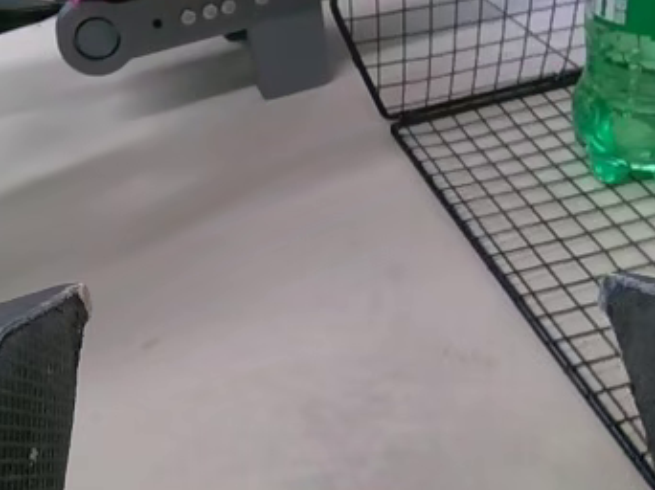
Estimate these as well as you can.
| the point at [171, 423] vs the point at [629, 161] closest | The point at [171, 423]. |
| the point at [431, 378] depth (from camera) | 0.265 meters. |
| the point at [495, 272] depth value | 0.301 meters. |
